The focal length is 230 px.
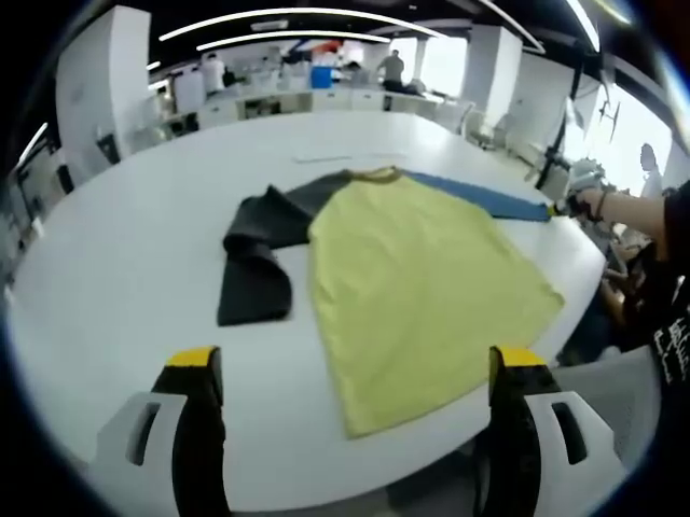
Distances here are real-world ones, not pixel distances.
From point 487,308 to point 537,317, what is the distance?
0.301 ft

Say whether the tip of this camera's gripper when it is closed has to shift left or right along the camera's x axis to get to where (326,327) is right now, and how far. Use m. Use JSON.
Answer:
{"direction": "left", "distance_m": 0.025}

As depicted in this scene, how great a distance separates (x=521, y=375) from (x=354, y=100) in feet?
8.43

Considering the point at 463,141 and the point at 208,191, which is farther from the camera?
the point at 463,141

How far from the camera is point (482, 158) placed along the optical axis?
675 mm

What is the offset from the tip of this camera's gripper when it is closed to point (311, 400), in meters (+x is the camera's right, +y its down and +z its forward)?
(-0.034, 0.077, 0.042)

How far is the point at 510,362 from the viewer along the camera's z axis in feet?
0.25

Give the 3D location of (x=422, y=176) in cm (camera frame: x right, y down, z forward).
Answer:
(15.3, -17.2, 47.6)

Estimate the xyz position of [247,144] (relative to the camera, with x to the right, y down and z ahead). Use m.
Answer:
(-0.318, -0.324, 0.578)

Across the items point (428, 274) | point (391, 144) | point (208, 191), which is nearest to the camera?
point (428, 274)

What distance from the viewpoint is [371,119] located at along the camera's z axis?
2.843ft

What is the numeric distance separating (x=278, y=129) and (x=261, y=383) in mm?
780

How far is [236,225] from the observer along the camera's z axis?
284 mm

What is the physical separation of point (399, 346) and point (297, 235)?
19.4 centimetres

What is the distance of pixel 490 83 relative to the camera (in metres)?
2.60

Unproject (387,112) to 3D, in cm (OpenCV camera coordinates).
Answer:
(17.7, -72.9, 101.9)

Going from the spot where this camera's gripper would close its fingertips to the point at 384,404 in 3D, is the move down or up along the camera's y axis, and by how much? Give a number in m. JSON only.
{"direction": "down", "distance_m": 0.081}

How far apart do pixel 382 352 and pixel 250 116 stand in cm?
467.6

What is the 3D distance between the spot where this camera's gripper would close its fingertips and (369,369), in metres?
0.09

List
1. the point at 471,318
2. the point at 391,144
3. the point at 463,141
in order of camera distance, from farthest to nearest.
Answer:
the point at 463,141, the point at 391,144, the point at 471,318

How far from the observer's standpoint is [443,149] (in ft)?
2.20

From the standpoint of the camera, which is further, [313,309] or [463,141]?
[463,141]

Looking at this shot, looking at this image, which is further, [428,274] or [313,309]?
[428,274]

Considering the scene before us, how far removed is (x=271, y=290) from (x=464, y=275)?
0.795ft

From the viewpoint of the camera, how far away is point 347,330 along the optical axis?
0.716 feet

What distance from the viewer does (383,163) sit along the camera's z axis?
0.51 m

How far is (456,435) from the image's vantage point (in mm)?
142
